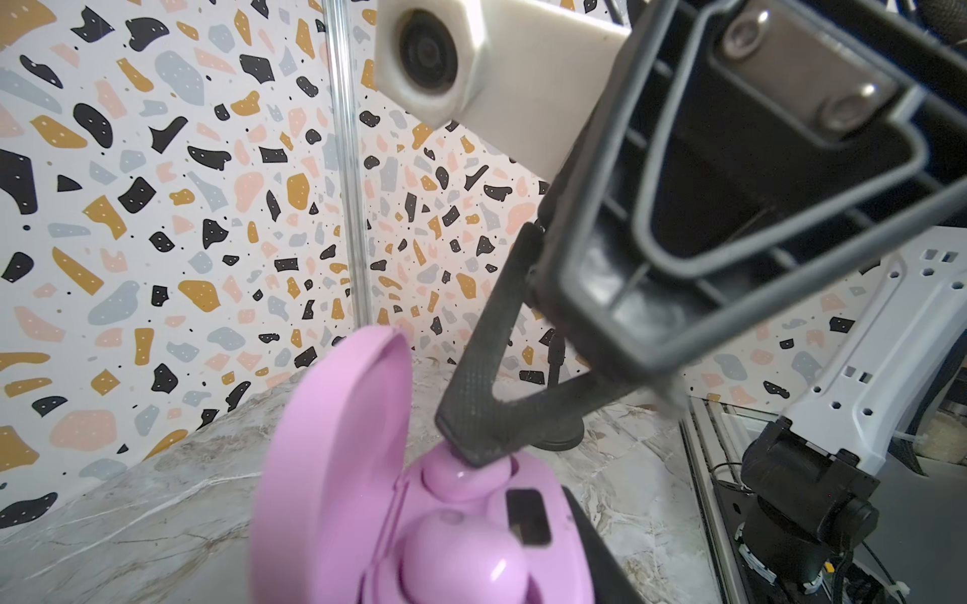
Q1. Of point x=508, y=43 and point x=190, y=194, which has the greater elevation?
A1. Point x=508, y=43

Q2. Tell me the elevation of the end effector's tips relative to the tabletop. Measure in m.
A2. 0.266 metres

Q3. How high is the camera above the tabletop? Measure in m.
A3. 0.346 metres

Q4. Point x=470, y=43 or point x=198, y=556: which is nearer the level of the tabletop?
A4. Point x=198, y=556

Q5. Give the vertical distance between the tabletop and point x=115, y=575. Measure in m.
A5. 0.000 metres

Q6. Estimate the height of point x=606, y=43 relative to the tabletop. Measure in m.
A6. 0.383 metres

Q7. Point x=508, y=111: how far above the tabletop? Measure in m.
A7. 0.369 metres

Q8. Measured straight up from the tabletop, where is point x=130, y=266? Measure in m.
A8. 0.239 metres

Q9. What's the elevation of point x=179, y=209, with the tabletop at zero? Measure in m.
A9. 0.303 metres

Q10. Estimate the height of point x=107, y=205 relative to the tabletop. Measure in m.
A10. 0.311 metres

